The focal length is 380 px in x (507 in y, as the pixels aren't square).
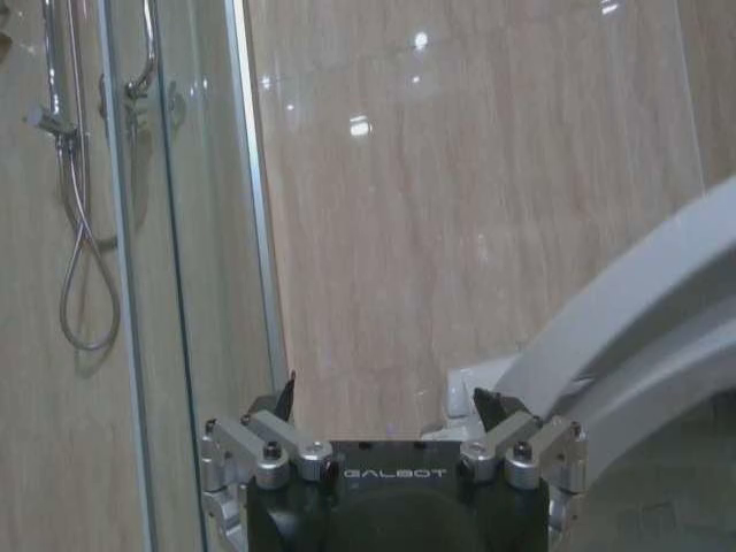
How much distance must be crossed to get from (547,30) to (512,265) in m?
0.477

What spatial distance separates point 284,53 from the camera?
1020 millimetres

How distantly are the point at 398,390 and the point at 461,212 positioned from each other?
369 millimetres

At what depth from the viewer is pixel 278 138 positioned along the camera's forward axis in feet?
3.276

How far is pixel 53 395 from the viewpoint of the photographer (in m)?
1.016

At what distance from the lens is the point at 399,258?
37.29 inches

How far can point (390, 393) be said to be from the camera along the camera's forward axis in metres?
0.912

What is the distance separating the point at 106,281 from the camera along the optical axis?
1.031 metres

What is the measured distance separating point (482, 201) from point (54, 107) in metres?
1.147

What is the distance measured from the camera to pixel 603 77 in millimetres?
951

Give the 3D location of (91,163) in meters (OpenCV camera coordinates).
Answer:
(-0.806, -0.253, 1.065)

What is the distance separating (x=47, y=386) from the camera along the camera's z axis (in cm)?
102.0

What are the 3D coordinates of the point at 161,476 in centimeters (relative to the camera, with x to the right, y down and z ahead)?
(-30.5, 21.1, 53.8)

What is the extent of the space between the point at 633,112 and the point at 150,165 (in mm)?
1071

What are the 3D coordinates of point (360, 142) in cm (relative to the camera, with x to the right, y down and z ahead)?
(-3.4, -27.5, 98.4)

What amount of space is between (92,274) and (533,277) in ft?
3.865

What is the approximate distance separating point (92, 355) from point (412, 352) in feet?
2.842

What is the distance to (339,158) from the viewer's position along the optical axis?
38.72 inches
